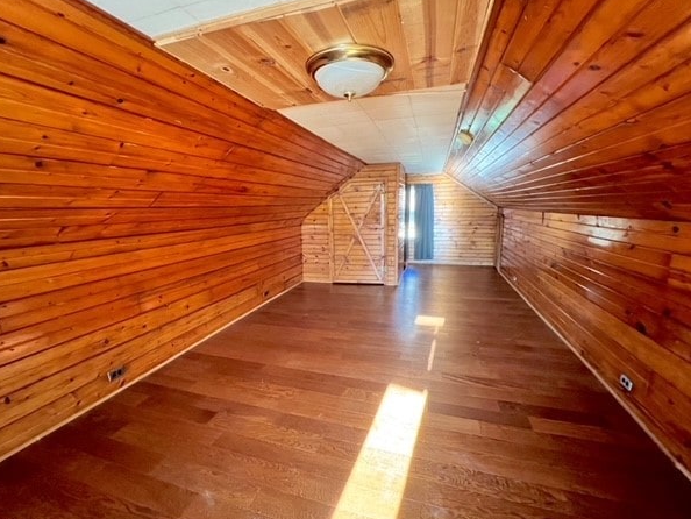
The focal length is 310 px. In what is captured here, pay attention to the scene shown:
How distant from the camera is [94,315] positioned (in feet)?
7.27

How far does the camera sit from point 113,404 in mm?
2209

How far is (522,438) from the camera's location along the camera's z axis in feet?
6.12

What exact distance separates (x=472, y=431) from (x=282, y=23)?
7.44ft

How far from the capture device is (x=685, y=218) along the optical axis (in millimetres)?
1695

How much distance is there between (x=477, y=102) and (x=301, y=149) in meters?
1.59

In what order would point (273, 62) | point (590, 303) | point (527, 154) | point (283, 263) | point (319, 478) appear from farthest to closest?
point (283, 263), point (590, 303), point (527, 154), point (319, 478), point (273, 62)

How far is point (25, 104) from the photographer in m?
1.10

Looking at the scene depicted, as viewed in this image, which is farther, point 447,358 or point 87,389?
point 447,358

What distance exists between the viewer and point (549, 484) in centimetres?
155

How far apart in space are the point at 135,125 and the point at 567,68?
178cm

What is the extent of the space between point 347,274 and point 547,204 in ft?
10.6

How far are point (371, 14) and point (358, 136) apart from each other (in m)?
1.94

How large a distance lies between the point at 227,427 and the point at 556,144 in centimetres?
252

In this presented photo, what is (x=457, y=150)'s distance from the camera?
3.37 meters

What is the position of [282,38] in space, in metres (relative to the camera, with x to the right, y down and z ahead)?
(-0.23, -0.80, 1.15)

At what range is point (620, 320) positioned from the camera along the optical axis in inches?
89.9

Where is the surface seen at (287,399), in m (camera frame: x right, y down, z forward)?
(-0.42, 1.03, 2.27)

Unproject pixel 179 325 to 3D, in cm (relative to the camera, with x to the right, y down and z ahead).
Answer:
(-160, 64, 297)

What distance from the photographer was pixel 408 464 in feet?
5.54

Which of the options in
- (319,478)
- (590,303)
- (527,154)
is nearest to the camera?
(319,478)

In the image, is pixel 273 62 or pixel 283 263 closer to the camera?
pixel 273 62

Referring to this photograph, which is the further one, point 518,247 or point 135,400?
point 518,247
